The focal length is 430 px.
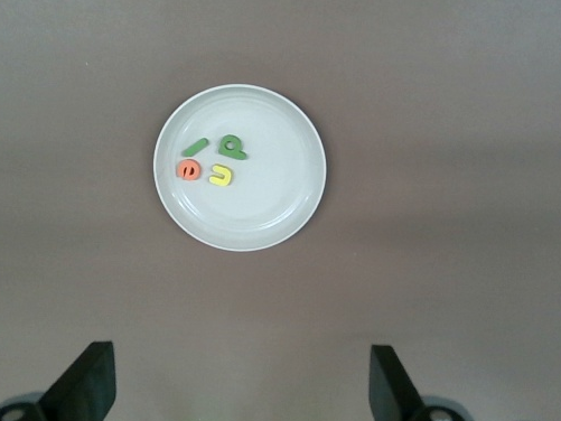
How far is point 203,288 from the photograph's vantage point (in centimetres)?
57.2

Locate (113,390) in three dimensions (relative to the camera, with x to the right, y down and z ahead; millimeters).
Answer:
(-60, 64, 155)

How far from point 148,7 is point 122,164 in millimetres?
180

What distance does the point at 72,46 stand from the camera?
18.46 inches

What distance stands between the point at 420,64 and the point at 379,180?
14.0 cm

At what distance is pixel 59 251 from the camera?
554mm

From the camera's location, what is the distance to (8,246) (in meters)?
0.552

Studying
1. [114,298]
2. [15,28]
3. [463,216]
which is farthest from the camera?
[114,298]

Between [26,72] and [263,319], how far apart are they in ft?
1.370

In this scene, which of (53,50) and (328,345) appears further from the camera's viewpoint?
(328,345)

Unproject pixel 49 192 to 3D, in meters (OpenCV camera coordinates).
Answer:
(-0.284, -0.023, 0.527)

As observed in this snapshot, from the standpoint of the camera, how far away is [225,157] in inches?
20.04

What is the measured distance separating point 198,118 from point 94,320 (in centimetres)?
31.7

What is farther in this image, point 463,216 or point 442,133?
point 463,216

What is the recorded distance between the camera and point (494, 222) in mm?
541

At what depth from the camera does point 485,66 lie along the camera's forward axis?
0.479 meters

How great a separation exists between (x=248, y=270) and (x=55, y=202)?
0.836ft

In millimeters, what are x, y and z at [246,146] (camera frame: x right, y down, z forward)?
(-39, -75, 505)

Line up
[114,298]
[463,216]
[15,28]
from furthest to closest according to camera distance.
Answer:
[114,298], [463,216], [15,28]

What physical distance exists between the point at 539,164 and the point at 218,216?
390mm

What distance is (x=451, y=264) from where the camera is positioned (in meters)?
0.561

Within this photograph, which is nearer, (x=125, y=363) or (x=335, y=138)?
(x=335, y=138)

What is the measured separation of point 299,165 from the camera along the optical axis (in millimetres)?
510
